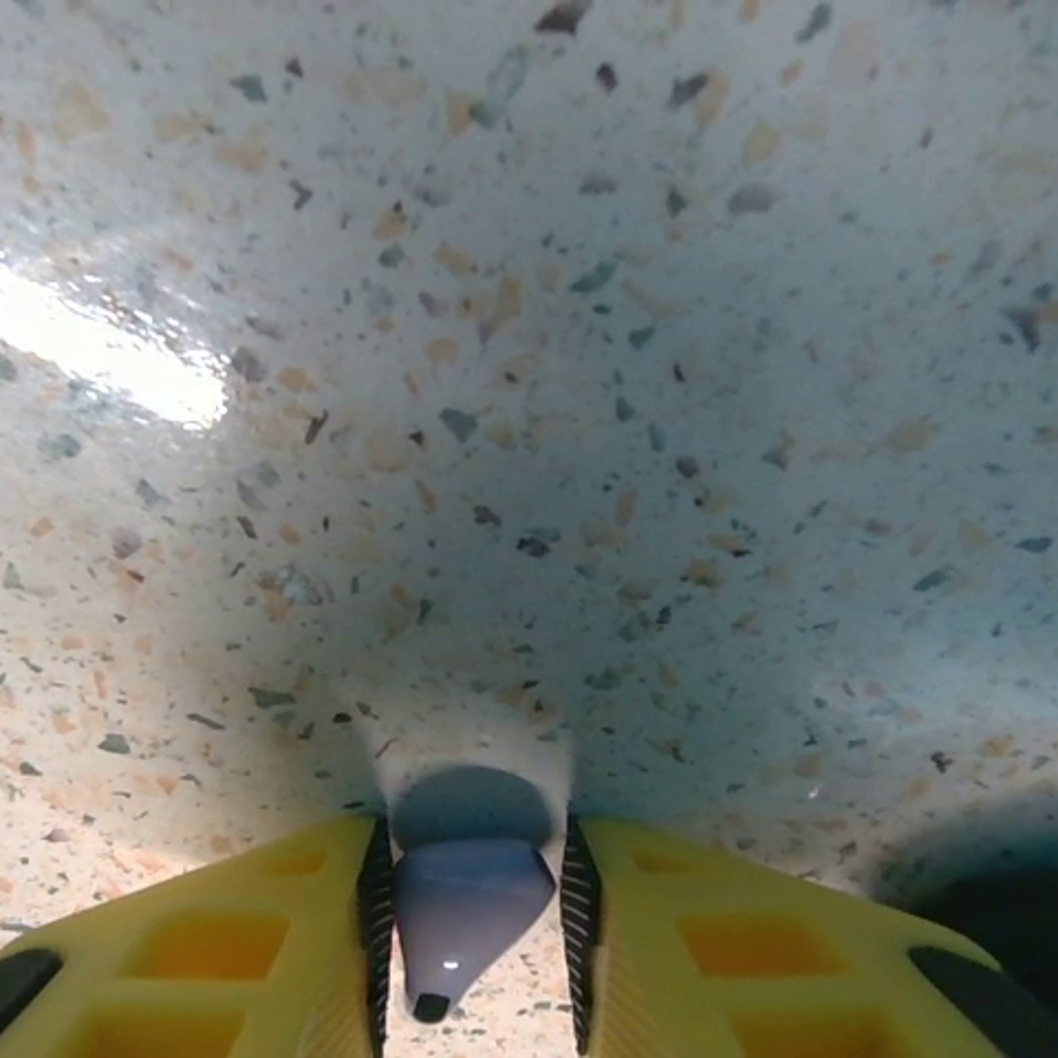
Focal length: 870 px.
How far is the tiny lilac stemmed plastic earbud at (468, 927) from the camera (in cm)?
8.8
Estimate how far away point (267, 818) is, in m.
0.091
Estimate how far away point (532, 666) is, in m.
0.079
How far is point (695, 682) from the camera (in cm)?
7.9
